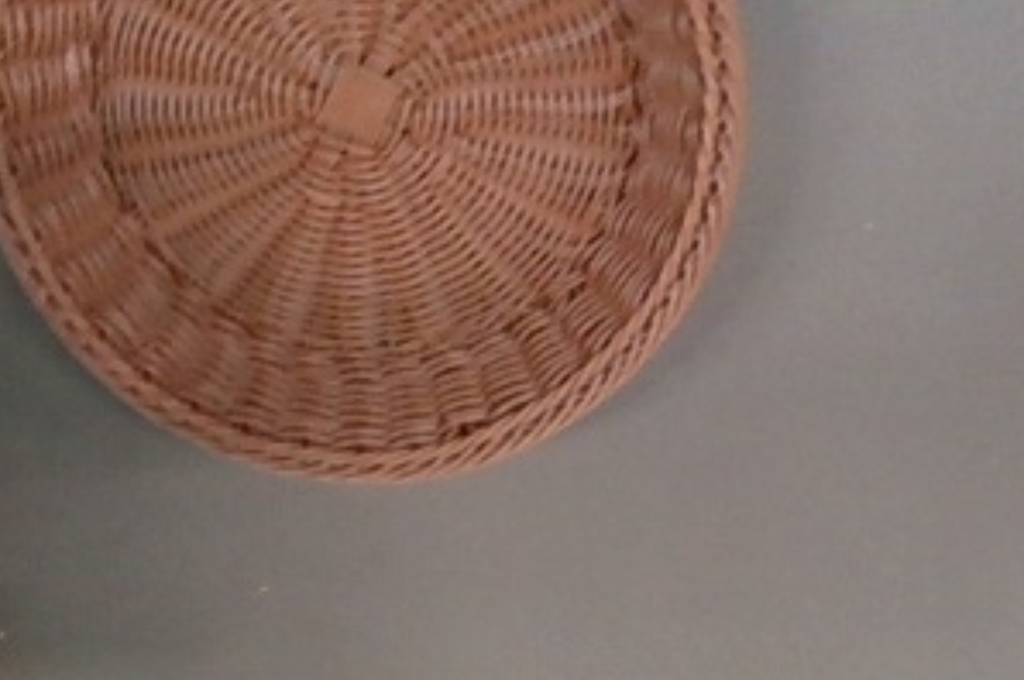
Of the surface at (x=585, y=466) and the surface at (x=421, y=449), the surface at (x=585, y=466) is lower.
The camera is 55.2 centimeters above the work surface.
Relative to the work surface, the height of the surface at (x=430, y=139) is 1.7 centimeters.
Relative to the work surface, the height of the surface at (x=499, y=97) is 1.6 centimeters.
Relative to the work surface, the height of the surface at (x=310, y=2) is 1.8 centimeters.
